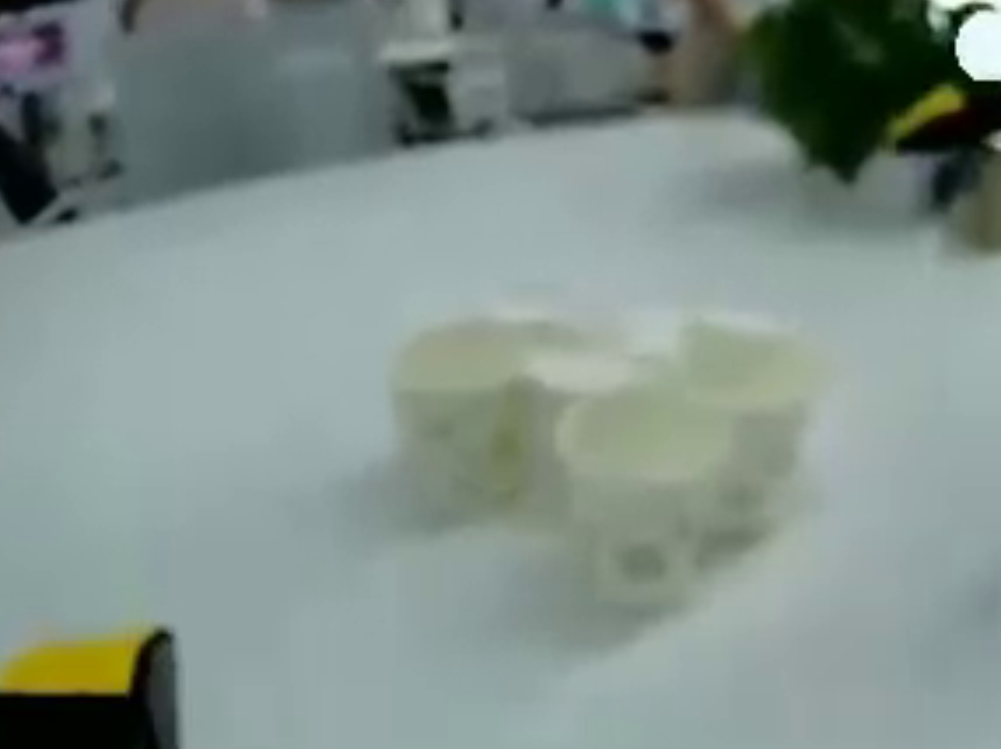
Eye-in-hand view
What would you say the width of the white paper cup located at [638, 453] is in metres? Leave out the unit.
Answer:
0.059
Quick question, how long is the white paper cup located at [638, 453] in metres? Leave out the unit.
Answer:
0.098
Could you tell me how far apart the plant located at [859, 43] and the white paper cup located at [638, 453] really are in metres? Leave out the unit.
Answer:
0.578
Which is nearest the camera out of the white paper cup located at [638, 453] and the plant located at [859, 43]?
Answer:
white paper cup
